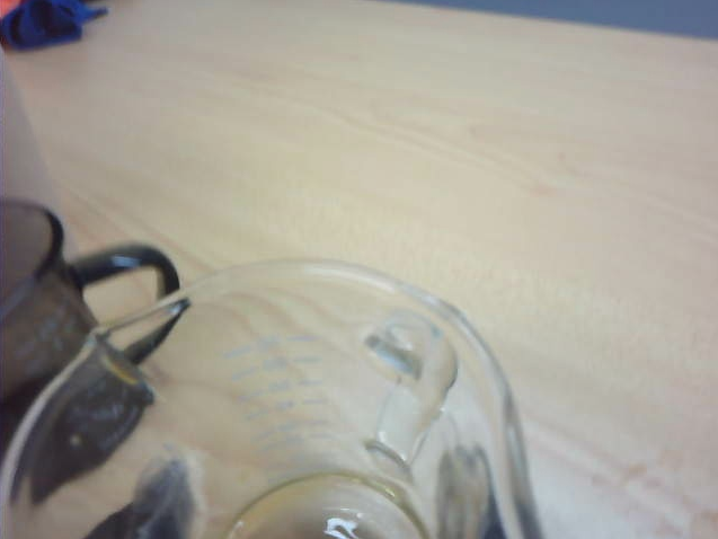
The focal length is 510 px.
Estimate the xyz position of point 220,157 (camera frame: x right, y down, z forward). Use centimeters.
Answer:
(-7.3, -5.9, 27.2)

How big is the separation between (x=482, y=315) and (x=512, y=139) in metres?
0.13

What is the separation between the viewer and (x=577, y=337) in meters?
0.16

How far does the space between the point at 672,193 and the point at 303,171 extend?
6.52 inches

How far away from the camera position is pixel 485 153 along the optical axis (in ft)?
0.84

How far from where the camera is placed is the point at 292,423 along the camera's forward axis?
0.14 meters

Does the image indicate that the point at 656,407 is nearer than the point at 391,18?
Yes

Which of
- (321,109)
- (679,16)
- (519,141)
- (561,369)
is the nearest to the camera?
(561,369)

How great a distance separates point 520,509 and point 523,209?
5.10 inches

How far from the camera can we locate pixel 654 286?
177 mm

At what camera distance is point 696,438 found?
0.13 m

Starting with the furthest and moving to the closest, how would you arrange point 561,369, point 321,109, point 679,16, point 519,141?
point 679,16 → point 321,109 → point 519,141 → point 561,369

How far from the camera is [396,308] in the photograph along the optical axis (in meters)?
0.18

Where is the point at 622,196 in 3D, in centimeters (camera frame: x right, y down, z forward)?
(11.3, -3.1, 21.9)

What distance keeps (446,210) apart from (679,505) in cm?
13.4

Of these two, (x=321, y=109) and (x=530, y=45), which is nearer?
(x=321, y=109)

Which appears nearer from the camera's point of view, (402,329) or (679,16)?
(402,329)

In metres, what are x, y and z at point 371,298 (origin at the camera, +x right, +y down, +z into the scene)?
(0.004, 0.010, 0.180)

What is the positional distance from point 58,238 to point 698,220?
22.1 cm

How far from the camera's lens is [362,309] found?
17.6 centimetres

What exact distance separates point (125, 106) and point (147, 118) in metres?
0.03

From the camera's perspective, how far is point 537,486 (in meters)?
0.13

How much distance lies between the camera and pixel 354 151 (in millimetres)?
267
